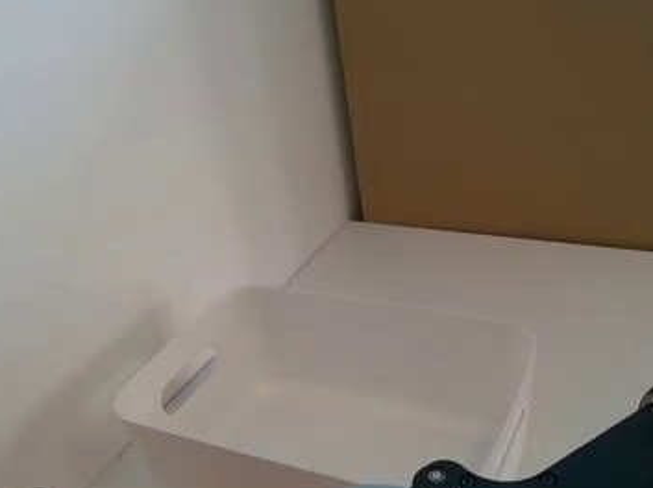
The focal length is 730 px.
From where the picture was taken, the spot at pixel <152, 317> is about 28.0 in away.
A straight line from the spot at pixel <385, 15> to the spot at pixel <400, 85> would be 3.3 in long.
In this image, the depth of the spot at pixel <313, 185> is roughly 37.3 in.
